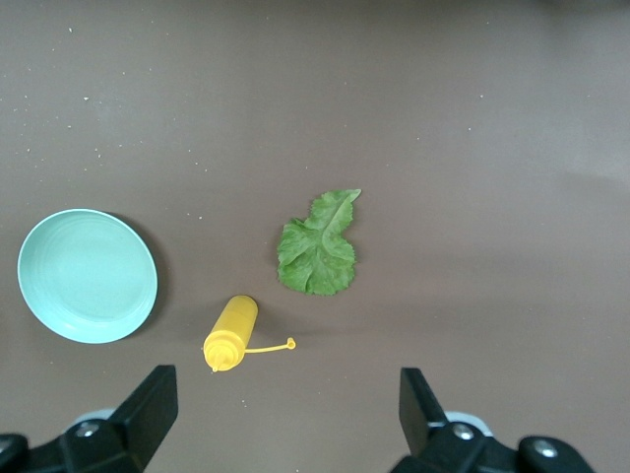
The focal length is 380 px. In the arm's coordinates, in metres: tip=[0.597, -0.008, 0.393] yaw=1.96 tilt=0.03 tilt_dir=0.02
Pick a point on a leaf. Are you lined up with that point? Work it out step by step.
Leaf: at (316, 258)
Going straight down, the gripper lands at: (310, 242)
Gap right in the image ≈ 0.009 m
Gap up in the image ≈ -0.024 m
Image right, in the arm's axes = (cos(yaw), sin(yaw)) = (cos(1.96), sin(1.96)) = (-0.379, 0.925)
Image up, in the arm's axes = (-sin(yaw), cos(yaw)) = (-0.925, -0.379)
Move = gap right × image right + gap up × image up = 0.009 × (-0.379, 0.925) + (-0.024) × (-0.925, -0.379) = (0.019, 0.017) m
Target = tip + move = (0.597, -0.008) + (0.019, 0.017) = (0.616, 0.009) m
Length of the move = √(0.019² + 0.017²) = 0.025 m
Lined up (within 0.02 m)? 0.025 ≥ 0.02, so no
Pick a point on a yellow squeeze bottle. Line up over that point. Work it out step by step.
Yellow squeeze bottle: at (226, 342)
Going straight down, the gripper lands at: (310, 242)
Gap right in the image ≈ -0.093 m
Gap up in the image ≈ -0.092 m
Image right, in the arm's axes = (cos(yaw), sin(yaw)) = (cos(1.96), sin(1.96)) = (-0.379, 0.925)
Image up, in the arm's axes = (-sin(yaw), cos(yaw)) = (-0.925, -0.379)
Move = gap right × image right + gap up × image up = -0.093 × (-0.379, 0.925) + (-0.092) × (-0.925, -0.379) = (0.120, -0.051) m
Target = tip + move = (0.597, -0.008) + (0.120, -0.051) = (0.717, -0.059) m
Length of the move = √(0.120² + (-0.051)²) = 0.130 m
Lined up already (within 0.02 m)? 0.130 ≥ 0.02, so no
